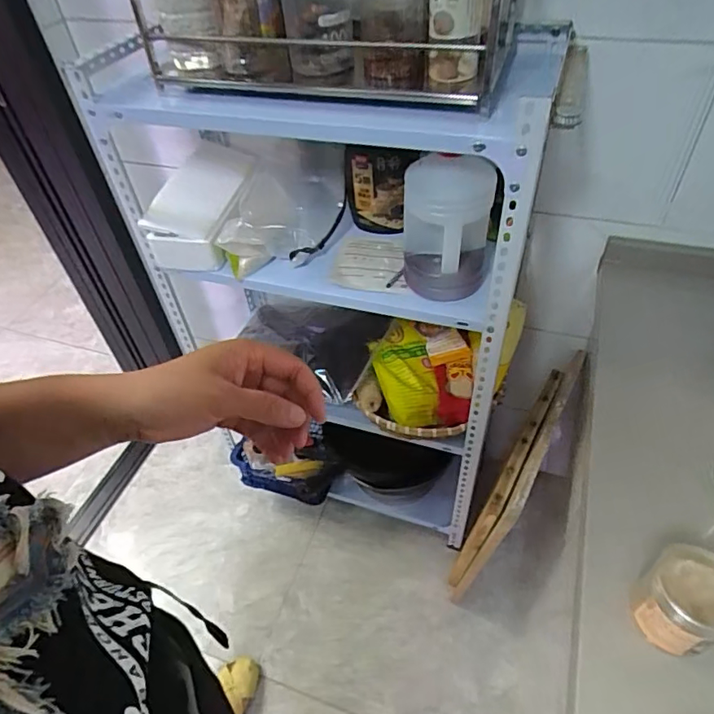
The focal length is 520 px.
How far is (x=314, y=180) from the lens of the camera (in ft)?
3.267

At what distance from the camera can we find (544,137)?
2.079ft

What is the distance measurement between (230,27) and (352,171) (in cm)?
32.4

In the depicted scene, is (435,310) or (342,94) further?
(435,310)

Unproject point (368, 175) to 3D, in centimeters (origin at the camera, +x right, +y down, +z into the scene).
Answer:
(2.1, -32.9, 94.7)

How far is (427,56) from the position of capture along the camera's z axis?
68.6cm

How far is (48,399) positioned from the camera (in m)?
0.354

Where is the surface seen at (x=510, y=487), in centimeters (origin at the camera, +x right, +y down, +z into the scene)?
(29.9, 25.4, 102.5)

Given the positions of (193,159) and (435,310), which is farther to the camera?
(193,159)

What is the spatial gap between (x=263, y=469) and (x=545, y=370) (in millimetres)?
755

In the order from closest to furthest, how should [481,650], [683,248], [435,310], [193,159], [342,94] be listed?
[342,94] → [435,310] → [683,248] → [193,159] → [481,650]

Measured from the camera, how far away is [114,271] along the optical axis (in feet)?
4.302

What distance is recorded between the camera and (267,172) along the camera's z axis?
1.000 metres

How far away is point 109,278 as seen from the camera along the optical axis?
4.411 ft

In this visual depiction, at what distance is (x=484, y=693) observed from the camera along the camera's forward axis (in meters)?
1.212

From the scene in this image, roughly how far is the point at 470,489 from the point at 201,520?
0.773 metres

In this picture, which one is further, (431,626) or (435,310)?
(431,626)

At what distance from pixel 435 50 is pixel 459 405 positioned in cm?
66.6

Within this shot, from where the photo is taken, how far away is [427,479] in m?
1.239

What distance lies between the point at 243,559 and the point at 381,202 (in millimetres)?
1029

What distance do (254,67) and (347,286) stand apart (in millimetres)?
371

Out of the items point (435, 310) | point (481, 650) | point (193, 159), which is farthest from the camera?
point (481, 650)

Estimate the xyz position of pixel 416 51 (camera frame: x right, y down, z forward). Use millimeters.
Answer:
(77, -395, 676)
